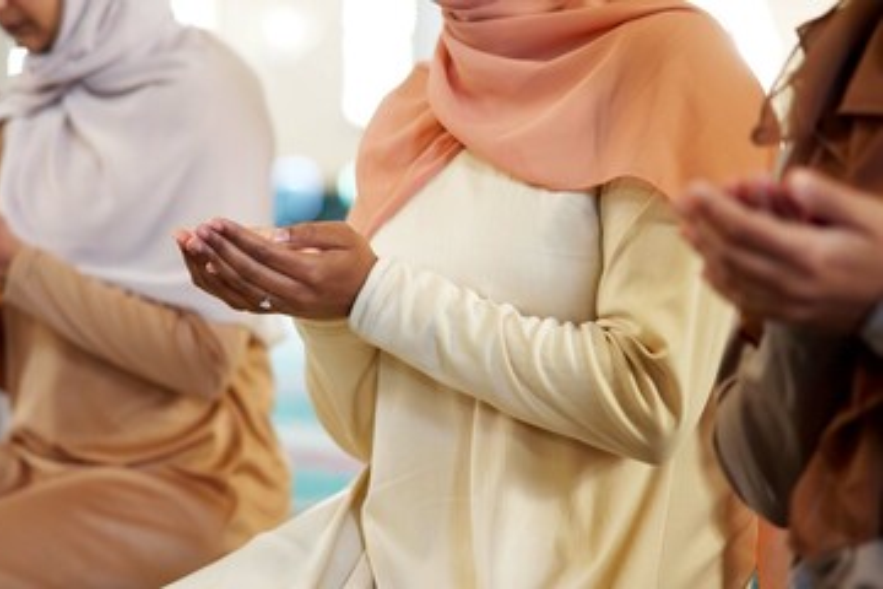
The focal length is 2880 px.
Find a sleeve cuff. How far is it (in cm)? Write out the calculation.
Position in the image: (371, 298)
Endpoints: (356, 332), (386, 261)
Apparent size = sqrt((386 - 356)^2 + (332 - 261)^2) = 77 px
Actual size ≈ 6.1 cm
Depth = focal length * actual size / apparent size = 2880 * 6.1 / 77 = 228.2 cm
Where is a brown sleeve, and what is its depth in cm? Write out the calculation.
Position in the image: (128, 327)
Endpoints: (8, 273), (231, 371)
Apparent size = sqrt((231 - 8)^2 + (371 - 273)^2) = 244 px
Actual size ≈ 24.5 cm
Depth = focal length * actual size / apparent size = 2880 * 24.5 / 244 = 289.2 cm
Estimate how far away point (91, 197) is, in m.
2.981
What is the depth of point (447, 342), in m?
2.273
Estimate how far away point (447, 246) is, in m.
2.346
